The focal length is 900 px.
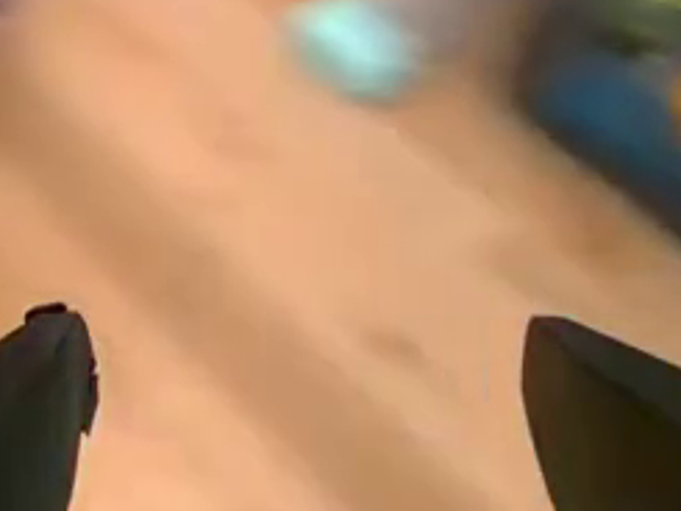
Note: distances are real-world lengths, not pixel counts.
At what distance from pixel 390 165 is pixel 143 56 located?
10.2 centimetres

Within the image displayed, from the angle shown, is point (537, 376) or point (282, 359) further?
point (282, 359)

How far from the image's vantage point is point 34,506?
85mm

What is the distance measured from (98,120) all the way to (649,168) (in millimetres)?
193

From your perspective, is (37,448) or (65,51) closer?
(37,448)

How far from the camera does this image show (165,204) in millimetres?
306

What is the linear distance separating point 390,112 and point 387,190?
38 millimetres

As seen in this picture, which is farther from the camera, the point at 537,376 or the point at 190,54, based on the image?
the point at 190,54

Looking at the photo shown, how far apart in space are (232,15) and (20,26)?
8.4cm

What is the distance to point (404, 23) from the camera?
0.35 metres

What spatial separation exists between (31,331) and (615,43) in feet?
0.86

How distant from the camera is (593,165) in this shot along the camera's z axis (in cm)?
34.5

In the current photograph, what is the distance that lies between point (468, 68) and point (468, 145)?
41mm

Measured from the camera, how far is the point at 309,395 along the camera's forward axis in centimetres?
28.7

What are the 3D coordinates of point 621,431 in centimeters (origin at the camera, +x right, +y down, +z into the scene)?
(2.6, 1.6, 9.0)

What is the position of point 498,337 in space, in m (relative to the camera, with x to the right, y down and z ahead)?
(0.052, 0.027, 0.320)

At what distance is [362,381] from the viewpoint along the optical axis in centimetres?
29.5

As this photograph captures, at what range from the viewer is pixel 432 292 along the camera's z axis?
12.61 inches

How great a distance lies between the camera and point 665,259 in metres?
0.36

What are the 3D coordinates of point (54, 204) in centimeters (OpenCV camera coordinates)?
(-9.5, -1.7, 29.2)

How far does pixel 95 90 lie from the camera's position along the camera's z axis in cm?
32.1

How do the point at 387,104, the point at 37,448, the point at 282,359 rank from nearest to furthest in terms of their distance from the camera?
the point at 37,448
the point at 282,359
the point at 387,104

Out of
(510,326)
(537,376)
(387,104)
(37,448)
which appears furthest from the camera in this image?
(387,104)
